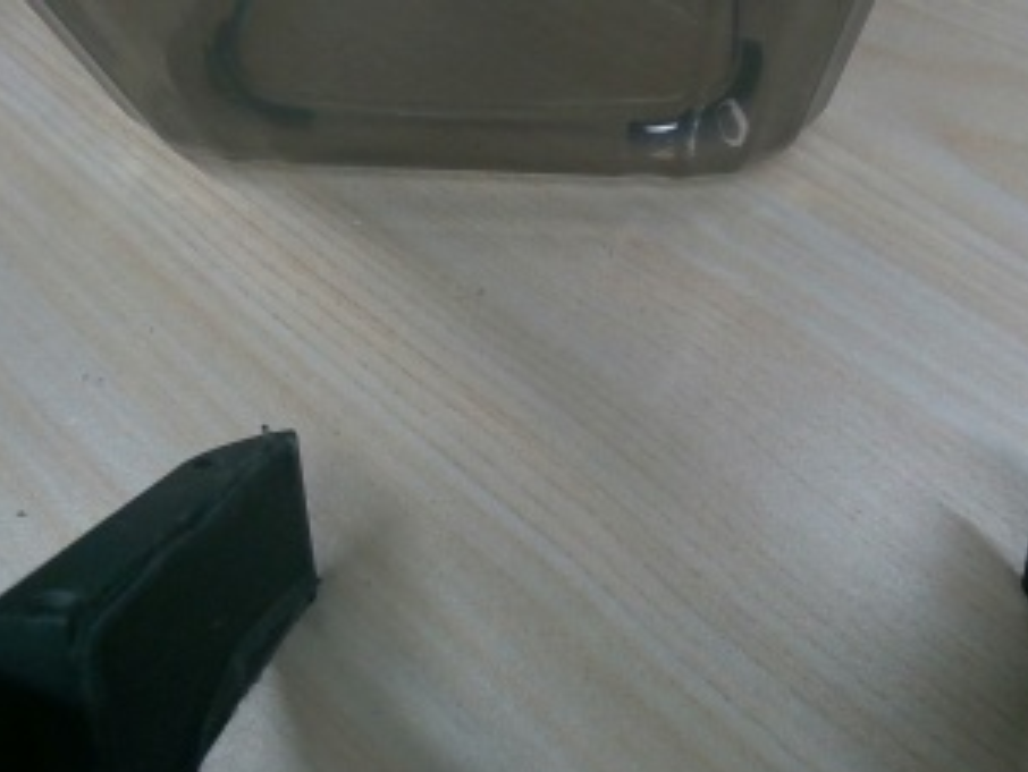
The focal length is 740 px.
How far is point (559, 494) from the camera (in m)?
0.104
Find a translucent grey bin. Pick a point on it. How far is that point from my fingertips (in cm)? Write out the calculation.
Where the fingertips would meet: at (660, 450), depth ≈ 11.2 cm
Translucent grey bin: at (570, 86), depth ≈ 14.0 cm
Ahead = object depth - fingertip depth = 14.0 - 11.2 = 2.8 cm
Right of the fingertips ≈ -1.5 cm
Down from the fingertips ≈ -6.7 cm
Straight-line distance = √(ahead² + right² + down²) = √(2.8² + (-1.5)² + (-6.7)²) = 7.4 cm
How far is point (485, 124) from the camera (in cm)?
13.5
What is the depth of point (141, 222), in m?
0.126
